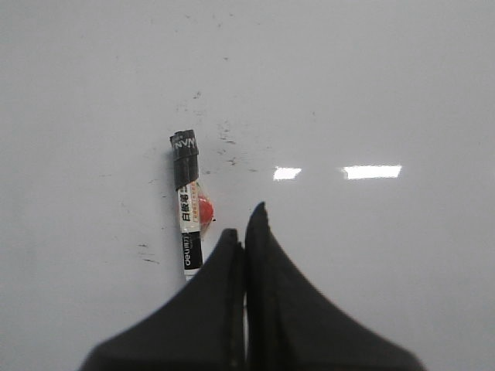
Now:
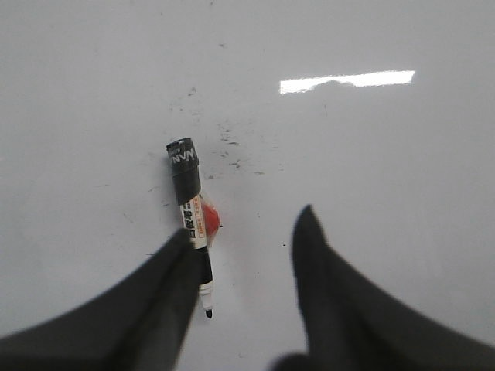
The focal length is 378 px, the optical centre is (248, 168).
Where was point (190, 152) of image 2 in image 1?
[191, 140]
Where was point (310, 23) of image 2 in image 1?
[301, 45]
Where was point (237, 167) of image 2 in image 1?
[233, 164]
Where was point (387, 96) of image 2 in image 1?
[367, 107]
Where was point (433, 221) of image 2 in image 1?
[414, 224]
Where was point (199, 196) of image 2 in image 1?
[196, 183]
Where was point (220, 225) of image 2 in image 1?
[214, 219]
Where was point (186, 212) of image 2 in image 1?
[182, 196]
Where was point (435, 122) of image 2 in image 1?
[410, 132]
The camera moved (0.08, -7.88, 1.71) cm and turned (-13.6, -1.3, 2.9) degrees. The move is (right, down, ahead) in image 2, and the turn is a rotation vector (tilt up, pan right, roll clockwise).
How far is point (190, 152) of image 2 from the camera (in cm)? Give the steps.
Same point in image 1: (191, 140)
Lens distortion: small
With the camera's turn undone = (191, 140) rotated by (13.6, 1.3, -2.9) degrees = (194, 50)
Shift in y = 50 − 152 = -102 px
Pixels from centre = 50 − 168 = -118 px
Depth = (focal length × move down − pixels from centre × move ahead) / shift = (378 × (-7.88) − (-118) × 1.71) / (-102) = (-2978.64 − (-201.78)) / (-102) = -2776.86 / (-102) = 27.2 cm
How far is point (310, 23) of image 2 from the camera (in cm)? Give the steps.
Same point in image 1: (301, 45)
Lens distortion: small
With the camera's turn undone = (301, 45) rotated by (13.6, 1.3, -2.9) degrees = (307, -69)
Shift in y = -69 − 23 = -92 px
Pixels from centre = -69 − 168 = -237 px
Depth = (focal length × move down − pixels from centre × move ahead) / shift = (378 × (-7.88) − (-237) × 1.71) / (-92) = (-2978.64 − (-405.27)) / (-92) = -2573.37 / (-92) = 28.0 cm
